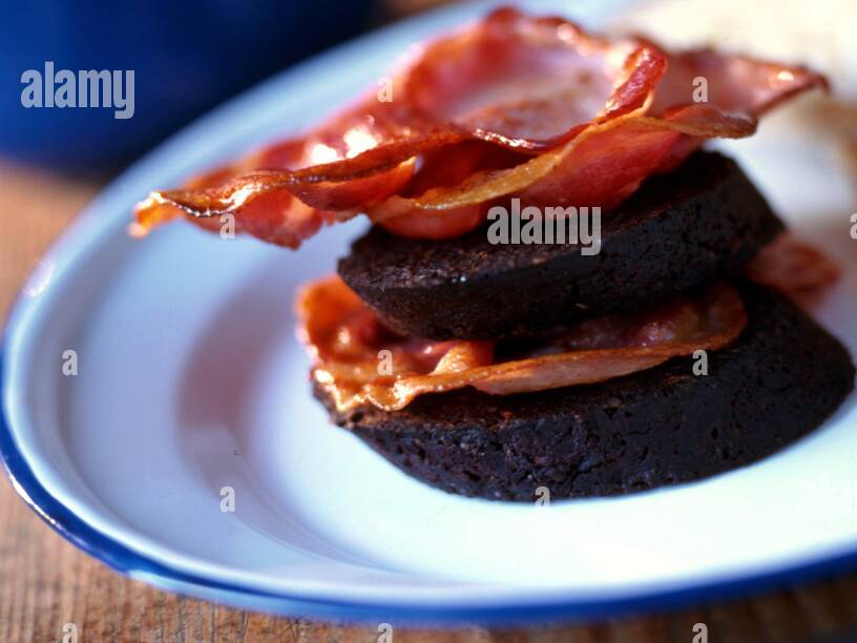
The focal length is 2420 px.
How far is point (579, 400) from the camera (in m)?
0.346
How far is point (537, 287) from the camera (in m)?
0.349
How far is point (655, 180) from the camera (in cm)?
36.3
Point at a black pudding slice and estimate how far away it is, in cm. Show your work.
Pixel: (627, 419)
Edge pixels: (381, 455), (851, 372)
Span in pixels = sqrt((851 - 381)**2 + (455 - 372)**2) = 477 px
True span ~ 6.8 cm
Distance = focal length * true span / span in pixels = 2420 * 6.8 / 477 = 34.5 cm
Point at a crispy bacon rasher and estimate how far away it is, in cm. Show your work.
Pixel: (488, 130)
Edge pixels: (138, 212), (821, 78)
Span in pixels = sqrt((821 - 138)**2 + (212 - 78)**2) = 696 px
True span ~ 10.5 cm
Distance = focal length * true span / span in pixels = 2420 * 10.5 / 696 = 36.5 cm
